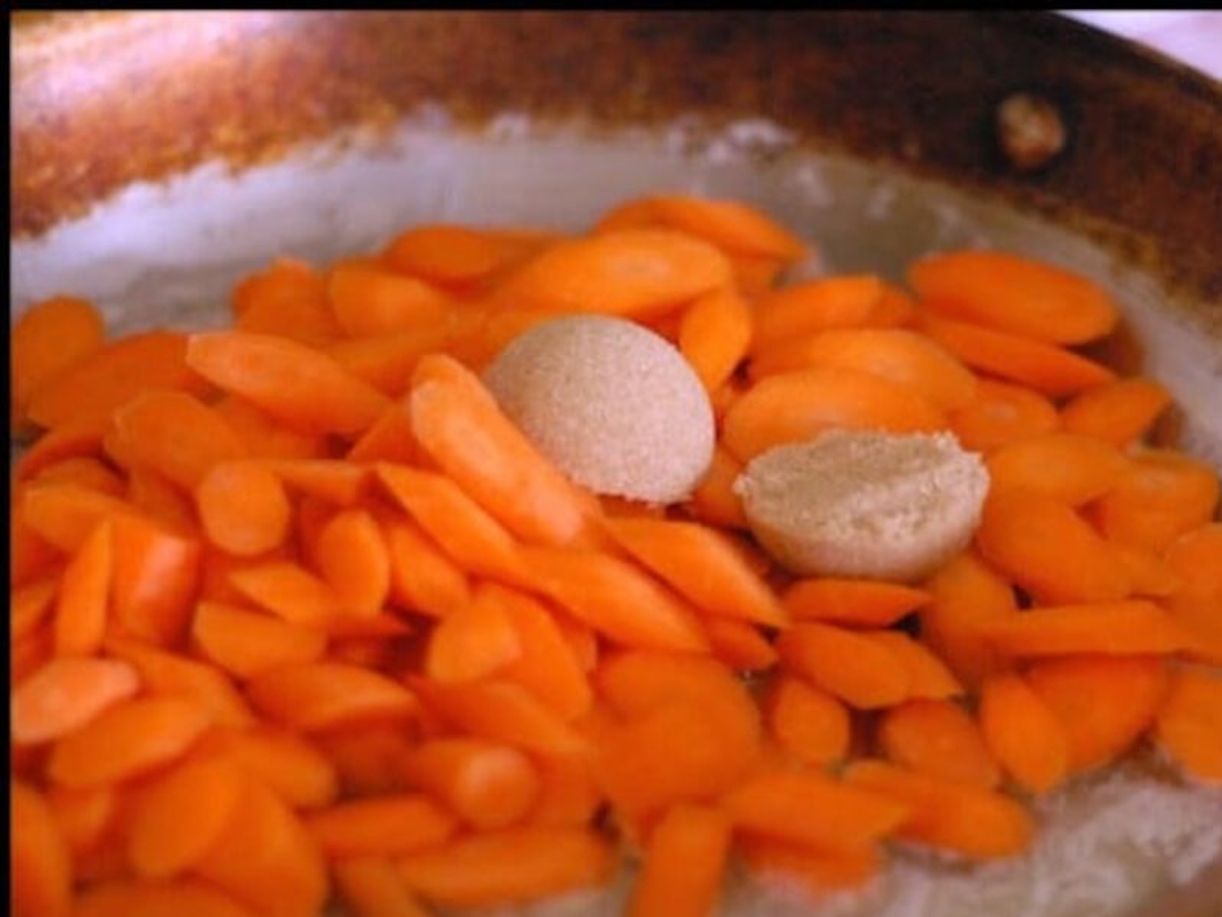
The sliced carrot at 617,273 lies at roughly 501 mm from the camera.
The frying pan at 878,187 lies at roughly 555 mm from the camera.
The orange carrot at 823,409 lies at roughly 486 mm from the camera.
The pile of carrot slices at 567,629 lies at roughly 445 mm from the camera.
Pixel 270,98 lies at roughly 542 mm from the camera.
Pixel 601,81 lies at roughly 555 mm from the camera.
